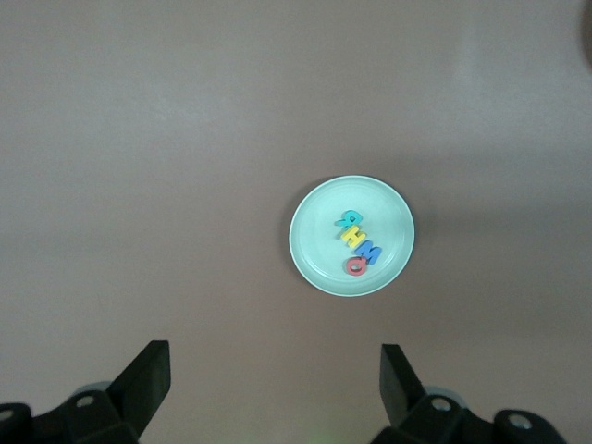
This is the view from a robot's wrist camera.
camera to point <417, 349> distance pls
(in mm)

649 mm

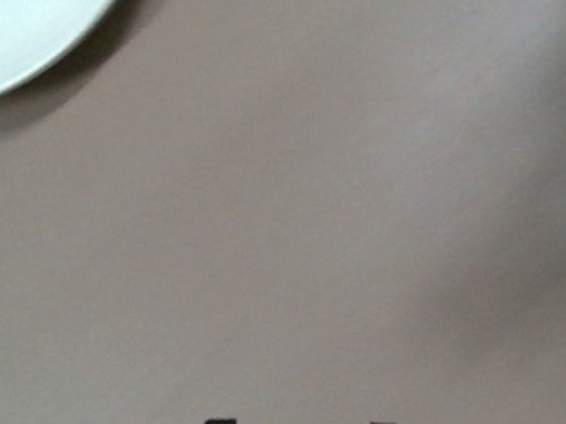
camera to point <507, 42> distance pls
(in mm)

278 mm

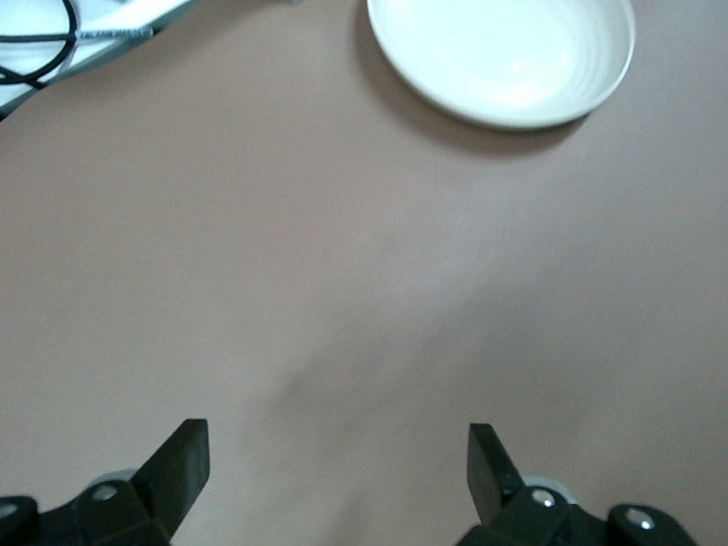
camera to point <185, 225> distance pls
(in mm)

271 mm

